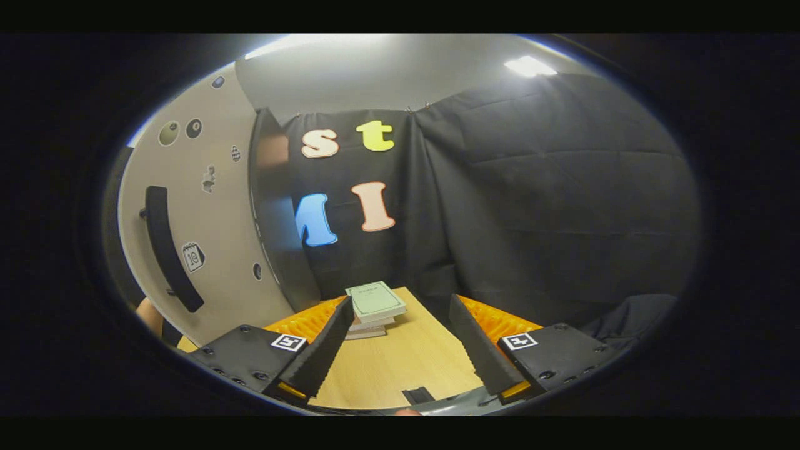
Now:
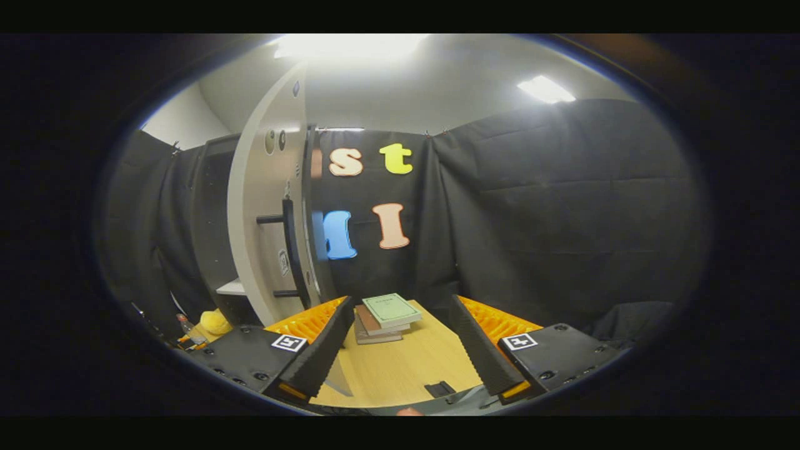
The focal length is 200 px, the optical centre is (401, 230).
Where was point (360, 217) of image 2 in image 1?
[339, 199]
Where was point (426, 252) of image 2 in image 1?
[415, 233]
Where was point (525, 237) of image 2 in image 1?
[523, 213]
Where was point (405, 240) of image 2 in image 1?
[390, 221]
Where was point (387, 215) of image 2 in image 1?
[368, 195]
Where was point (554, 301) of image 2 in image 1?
[559, 287]
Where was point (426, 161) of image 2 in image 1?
[409, 137]
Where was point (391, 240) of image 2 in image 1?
[375, 222]
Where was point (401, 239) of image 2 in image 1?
[386, 220]
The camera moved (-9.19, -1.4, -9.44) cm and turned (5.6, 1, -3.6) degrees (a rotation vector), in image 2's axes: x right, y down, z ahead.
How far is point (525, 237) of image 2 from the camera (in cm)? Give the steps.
Match in image 1: (523, 213)
Lens distortion: too large to triangulate
Depth by eye ≈ 77.4 cm
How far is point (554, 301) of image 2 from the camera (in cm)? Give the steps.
Match in image 1: (559, 287)
Lens distortion: too large to triangulate
Depth by eye ≈ 65.2 cm
